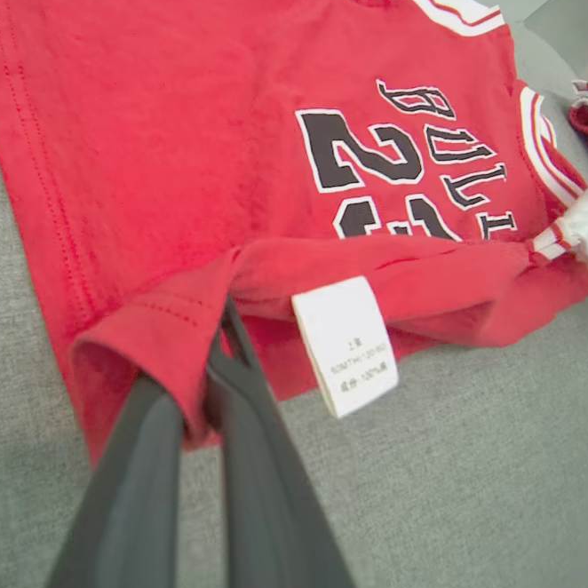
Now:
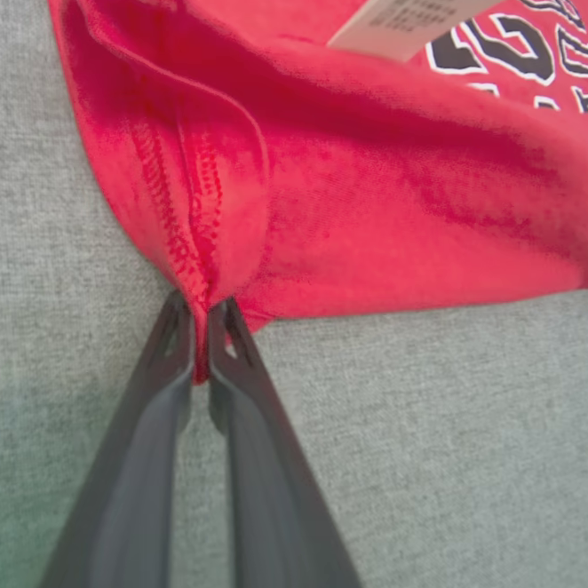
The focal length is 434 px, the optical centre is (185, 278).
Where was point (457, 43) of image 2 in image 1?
[340, 163]
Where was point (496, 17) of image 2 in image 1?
[374, 128]
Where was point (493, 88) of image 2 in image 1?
[368, 199]
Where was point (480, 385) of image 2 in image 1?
[370, 446]
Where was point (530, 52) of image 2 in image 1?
[401, 158]
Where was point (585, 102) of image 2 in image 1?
[453, 186]
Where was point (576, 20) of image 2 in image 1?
[446, 111]
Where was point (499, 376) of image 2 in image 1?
[385, 436]
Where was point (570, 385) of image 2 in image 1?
[445, 431]
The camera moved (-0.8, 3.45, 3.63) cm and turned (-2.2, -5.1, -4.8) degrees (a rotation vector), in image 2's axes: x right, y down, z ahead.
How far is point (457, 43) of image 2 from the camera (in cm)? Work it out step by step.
Same point in image 1: (340, 163)
Lens distortion: too large to triangulate
Estimated depth ≈ 16.7 cm
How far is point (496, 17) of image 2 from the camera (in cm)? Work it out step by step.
Same point in image 1: (374, 128)
Lens distortion: too large to triangulate
Estimated depth ≈ 18.4 cm
